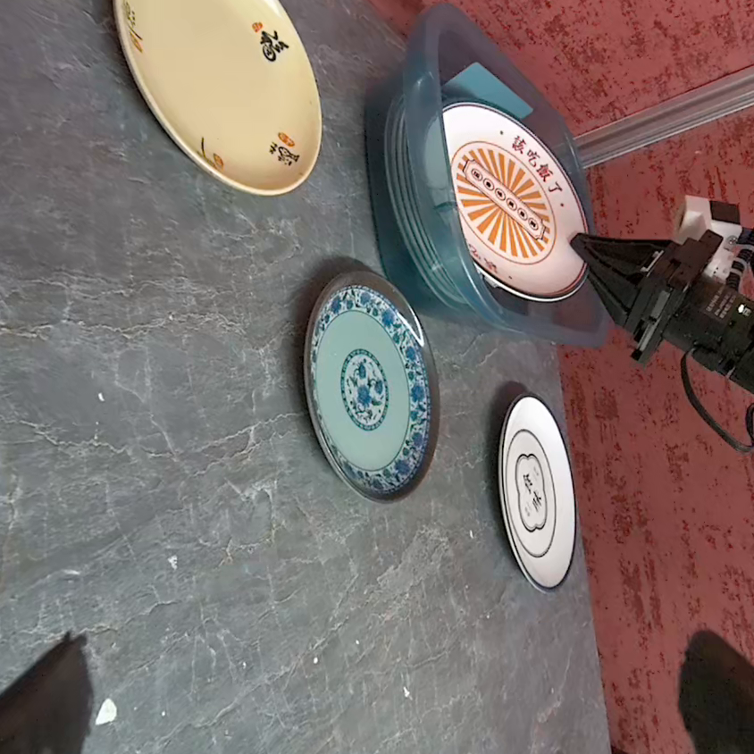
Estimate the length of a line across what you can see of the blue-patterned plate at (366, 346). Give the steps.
Actual span ≈ 14.8 cm
Opposite edges: (369, 272), (369, 497)
Apparent span = 497 − 272 = 225 px
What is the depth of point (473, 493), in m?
0.54
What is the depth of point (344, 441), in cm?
39.9
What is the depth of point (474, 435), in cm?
55.6
